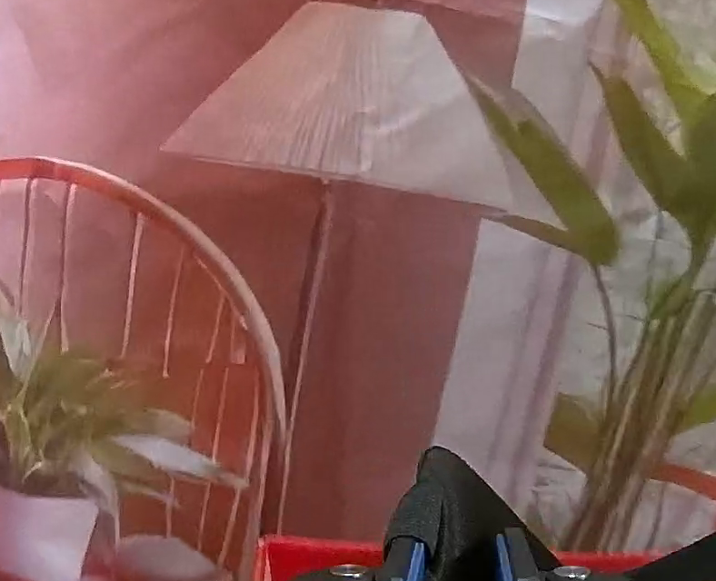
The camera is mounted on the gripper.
Seen from the camera, the red strawberry box at column 305, row 552 lies at a depth of 35 centimetres.
The distance from the camera to the surface at column 445, row 300 comes out to 48 centimetres.
The surface at column 365, row 325 is at a depth of 48 centimetres.
From the lens, the surface at column 522, row 160 is about 46 centimetres away.
Going straight from the surface at column 350, row 178 to the red strawberry box at column 305, row 552 covers 24 centimetres.
The z-distance from the camera to the surface at column 60, row 573 is 49 centimetres.
The estimated distance from the surface at column 522, row 160 to the surface at column 134, row 158 is 27 centimetres.
